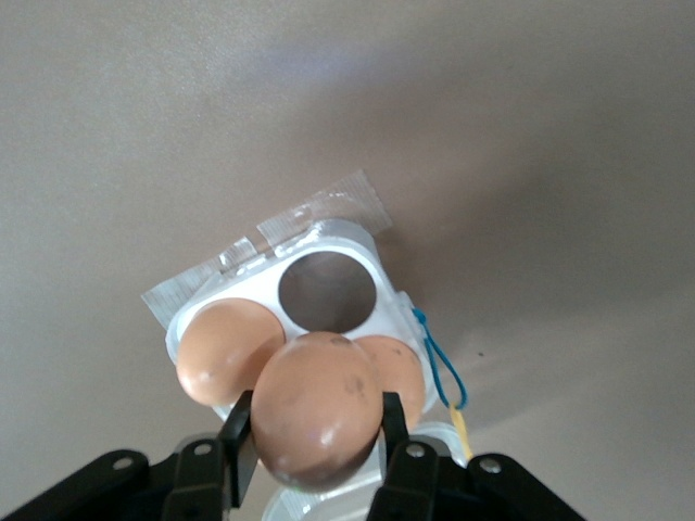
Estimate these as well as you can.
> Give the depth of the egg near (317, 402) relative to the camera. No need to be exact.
~5 inches
